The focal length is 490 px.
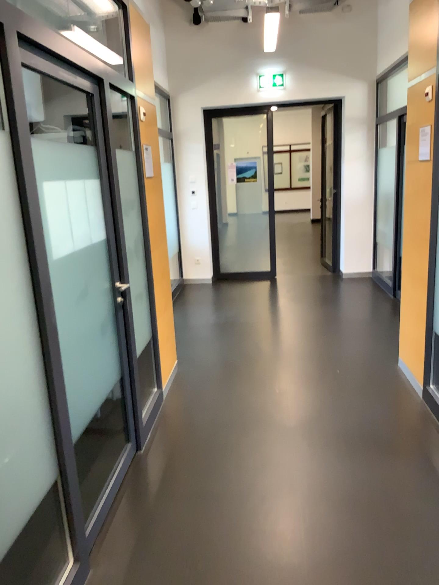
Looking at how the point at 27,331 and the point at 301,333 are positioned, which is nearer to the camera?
the point at 27,331

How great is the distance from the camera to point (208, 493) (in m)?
2.47

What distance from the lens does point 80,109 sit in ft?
10.9

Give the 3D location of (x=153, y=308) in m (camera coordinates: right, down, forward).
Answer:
(-0.46, 0.16, 3.44)

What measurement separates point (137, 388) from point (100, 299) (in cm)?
83

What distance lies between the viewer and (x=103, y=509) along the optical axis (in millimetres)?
2307

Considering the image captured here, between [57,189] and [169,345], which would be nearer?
[57,189]

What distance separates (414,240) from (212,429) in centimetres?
191

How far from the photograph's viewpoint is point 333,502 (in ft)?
7.68

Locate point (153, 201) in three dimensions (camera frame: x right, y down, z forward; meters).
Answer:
(-0.46, -0.60, 3.47)

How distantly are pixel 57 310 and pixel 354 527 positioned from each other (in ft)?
5.22

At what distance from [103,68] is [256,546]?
2.24m

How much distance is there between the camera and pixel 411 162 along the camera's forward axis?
338 cm

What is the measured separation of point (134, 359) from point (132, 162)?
1178 mm

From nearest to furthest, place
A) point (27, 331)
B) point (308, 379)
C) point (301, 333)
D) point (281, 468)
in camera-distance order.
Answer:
point (27, 331) → point (281, 468) → point (308, 379) → point (301, 333)

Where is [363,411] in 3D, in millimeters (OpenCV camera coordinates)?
(948, 819, 3203)

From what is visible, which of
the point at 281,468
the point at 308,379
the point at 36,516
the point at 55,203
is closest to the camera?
the point at 55,203

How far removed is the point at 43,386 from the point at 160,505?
1.04m

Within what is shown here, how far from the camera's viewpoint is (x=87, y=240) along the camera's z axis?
90.5 inches

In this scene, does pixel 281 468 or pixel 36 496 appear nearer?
pixel 36 496

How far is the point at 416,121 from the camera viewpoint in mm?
3268

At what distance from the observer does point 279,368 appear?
13.1 ft

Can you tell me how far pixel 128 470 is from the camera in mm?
2660
